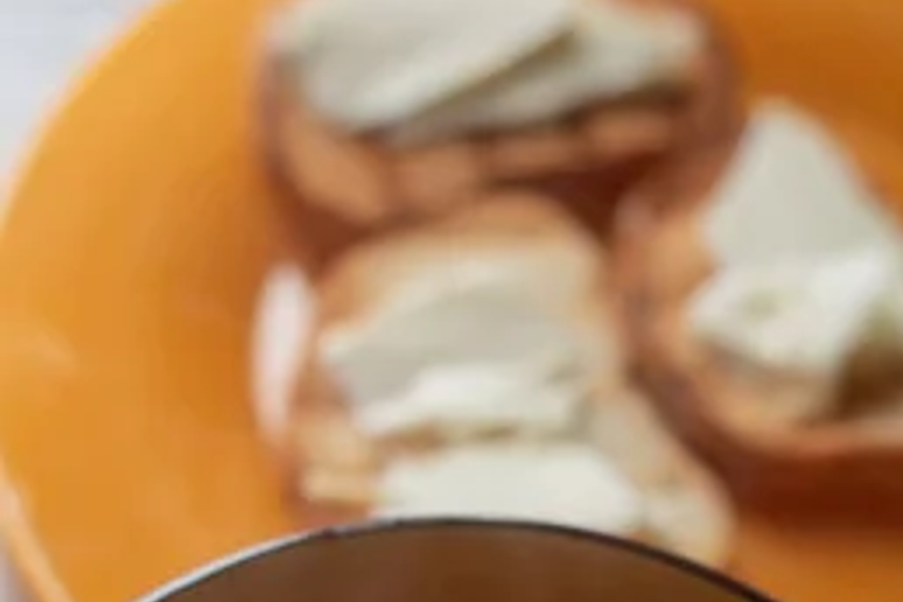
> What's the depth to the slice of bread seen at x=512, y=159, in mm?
731
